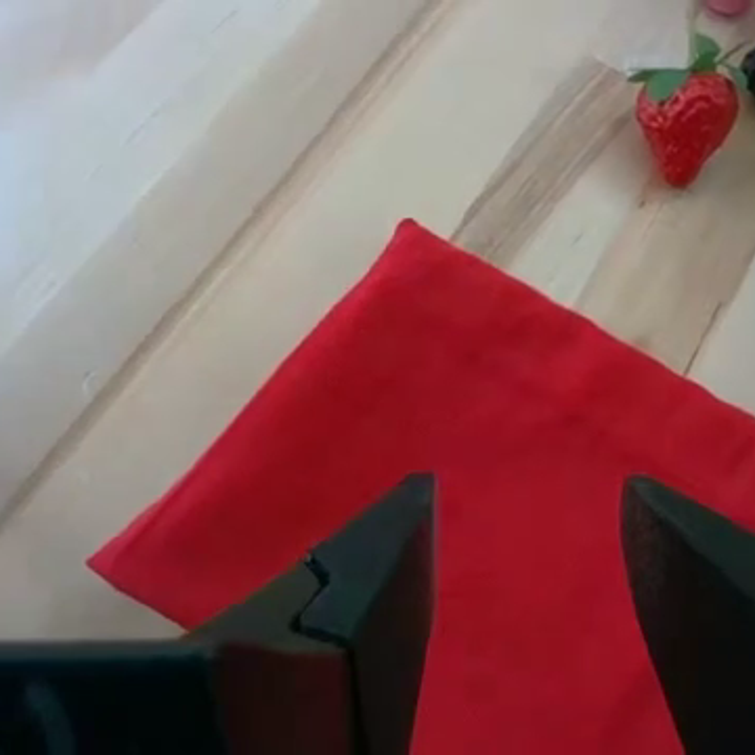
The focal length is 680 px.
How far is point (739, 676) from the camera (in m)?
0.069
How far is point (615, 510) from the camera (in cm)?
19.4
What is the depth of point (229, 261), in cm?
21.8
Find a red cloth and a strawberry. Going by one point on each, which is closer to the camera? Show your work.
Red cloth: at (451, 378), depth ≈ 19.9 cm
Strawberry: at (688, 95), depth ≈ 22.1 cm
Comparison: 19.9 < 22.1
Closer: red cloth
